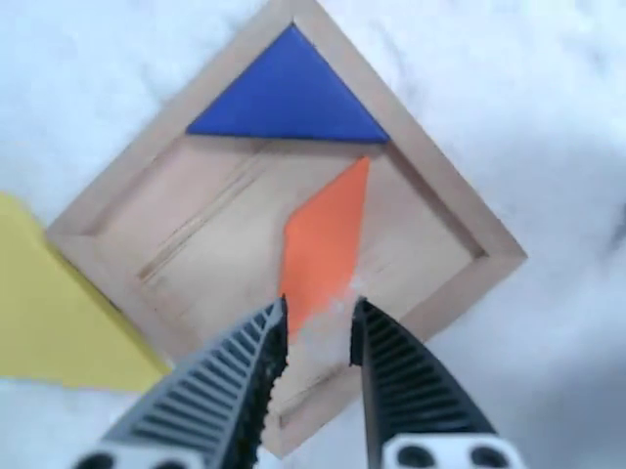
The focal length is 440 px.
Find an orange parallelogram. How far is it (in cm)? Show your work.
Position in the image: (323, 235)
Edges: (284, 243), (358, 253)
Apparent size = √((358 − 284)² + (253 − 243)²) = 75 px
True size ≈ 2.5 cm
Depth = focal length × true size ÷ apparent size = 440 × 2.5 ÷ 75 = 14.7 cm
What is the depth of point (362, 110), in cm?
13.5
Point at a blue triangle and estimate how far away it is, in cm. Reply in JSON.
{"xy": [288, 99], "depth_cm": 13.4}
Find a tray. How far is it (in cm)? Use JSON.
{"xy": [435, 176], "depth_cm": 14.1}
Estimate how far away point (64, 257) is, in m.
0.155
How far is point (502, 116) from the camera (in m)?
0.139
